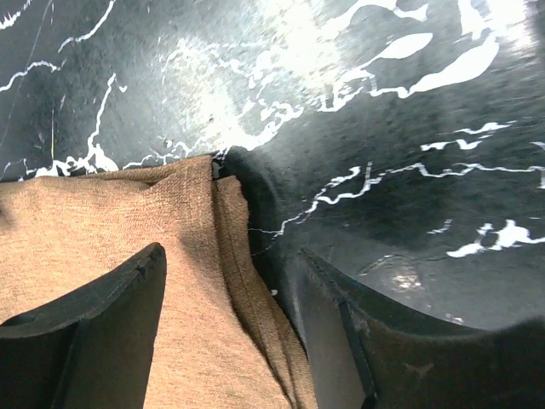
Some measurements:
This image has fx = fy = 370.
In this picture, the cloth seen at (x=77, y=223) is left of the gripper or right? -> left
